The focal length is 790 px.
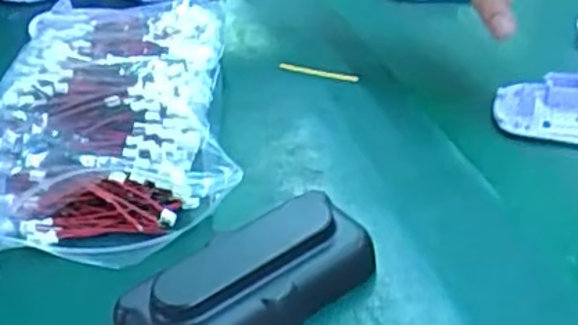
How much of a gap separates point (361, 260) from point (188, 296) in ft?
0.255

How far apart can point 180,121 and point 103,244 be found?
0.073m

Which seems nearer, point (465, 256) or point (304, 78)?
point (465, 256)

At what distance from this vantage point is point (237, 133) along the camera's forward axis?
16.93 inches

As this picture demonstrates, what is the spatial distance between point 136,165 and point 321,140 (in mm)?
100

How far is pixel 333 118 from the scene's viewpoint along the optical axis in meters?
0.434

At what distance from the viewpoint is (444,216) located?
1.183ft

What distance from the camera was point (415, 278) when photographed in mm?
334

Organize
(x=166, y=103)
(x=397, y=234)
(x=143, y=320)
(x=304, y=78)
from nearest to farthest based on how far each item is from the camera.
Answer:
(x=143, y=320)
(x=397, y=234)
(x=166, y=103)
(x=304, y=78)

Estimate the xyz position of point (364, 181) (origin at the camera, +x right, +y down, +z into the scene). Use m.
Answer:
(0.037, 0.009, 0.384)

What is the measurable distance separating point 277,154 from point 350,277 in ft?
0.336

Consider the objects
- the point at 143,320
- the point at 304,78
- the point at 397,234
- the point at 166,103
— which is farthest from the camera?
the point at 304,78

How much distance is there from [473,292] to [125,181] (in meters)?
0.170

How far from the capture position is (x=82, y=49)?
1.459 ft

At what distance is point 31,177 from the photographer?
0.381 m

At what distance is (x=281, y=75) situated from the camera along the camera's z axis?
487 mm

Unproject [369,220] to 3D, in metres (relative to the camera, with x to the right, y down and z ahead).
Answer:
(0.037, 0.027, 0.361)

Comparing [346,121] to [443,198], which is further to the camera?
[346,121]

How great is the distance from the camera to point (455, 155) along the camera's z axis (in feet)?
1.323

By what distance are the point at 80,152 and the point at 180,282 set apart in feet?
0.344

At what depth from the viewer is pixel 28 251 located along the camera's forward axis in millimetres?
366

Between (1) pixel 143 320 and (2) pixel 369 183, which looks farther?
(2) pixel 369 183

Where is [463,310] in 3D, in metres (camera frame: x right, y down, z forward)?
(0.071, 0.060, 0.317)
